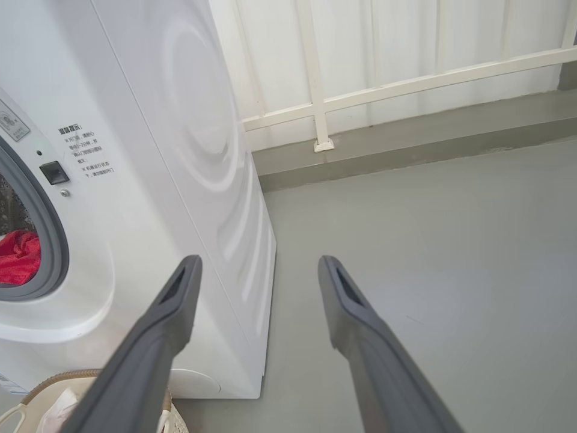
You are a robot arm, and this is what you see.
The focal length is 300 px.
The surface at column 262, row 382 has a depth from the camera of 53.4cm.
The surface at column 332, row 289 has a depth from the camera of 9.5cm.
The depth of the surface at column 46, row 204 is 29.4cm.
